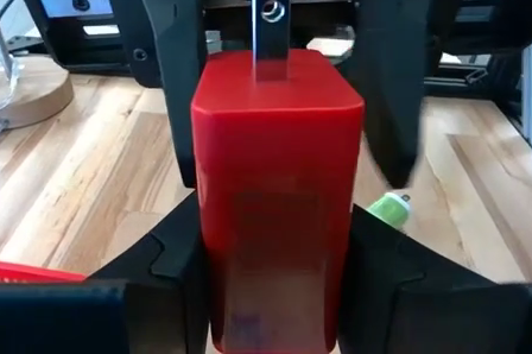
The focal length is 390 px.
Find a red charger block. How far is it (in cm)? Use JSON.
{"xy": [276, 127], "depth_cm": 6.1}
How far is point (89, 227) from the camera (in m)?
0.363
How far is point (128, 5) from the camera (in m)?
0.126
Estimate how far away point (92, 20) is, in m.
0.149
